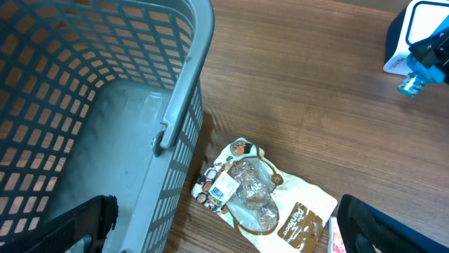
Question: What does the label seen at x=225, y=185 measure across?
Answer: Somewhere near 3.8 centimetres.

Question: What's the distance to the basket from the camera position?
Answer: The basket sits about 41.4 centimetres away.

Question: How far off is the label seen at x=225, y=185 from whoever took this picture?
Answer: Approximately 41.8 centimetres.

